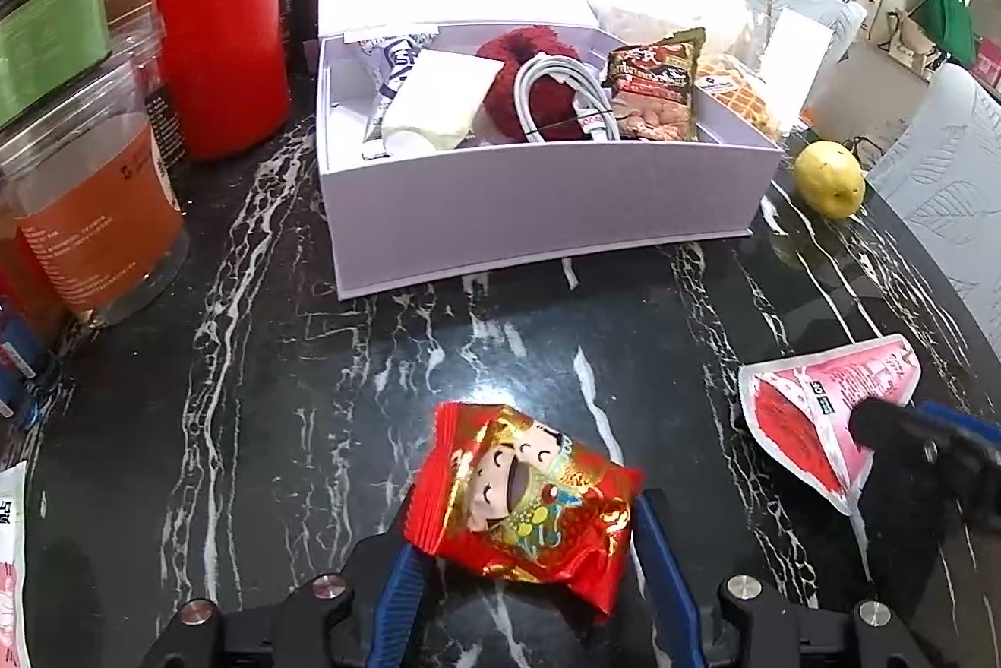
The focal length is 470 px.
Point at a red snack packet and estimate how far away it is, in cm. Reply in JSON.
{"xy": [514, 500], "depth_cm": 10.3}
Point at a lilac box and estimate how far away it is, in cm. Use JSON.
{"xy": [459, 212], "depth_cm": 16.8}
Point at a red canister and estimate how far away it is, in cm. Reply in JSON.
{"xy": [214, 51], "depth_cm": 17.8}
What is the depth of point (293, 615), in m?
0.066
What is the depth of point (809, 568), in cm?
13.4
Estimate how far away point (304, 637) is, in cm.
6.2
